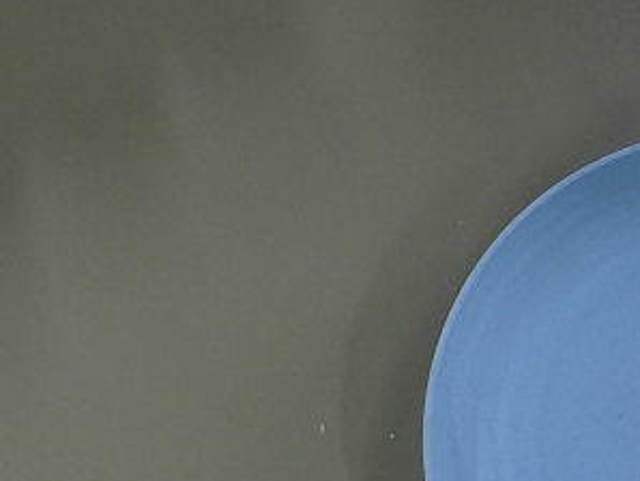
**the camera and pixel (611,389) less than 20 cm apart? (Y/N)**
N

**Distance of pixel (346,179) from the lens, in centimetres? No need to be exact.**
39 cm

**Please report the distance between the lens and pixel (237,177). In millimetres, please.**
392 mm

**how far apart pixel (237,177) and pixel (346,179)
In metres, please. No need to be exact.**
0.04 m

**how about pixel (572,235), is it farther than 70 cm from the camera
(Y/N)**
N

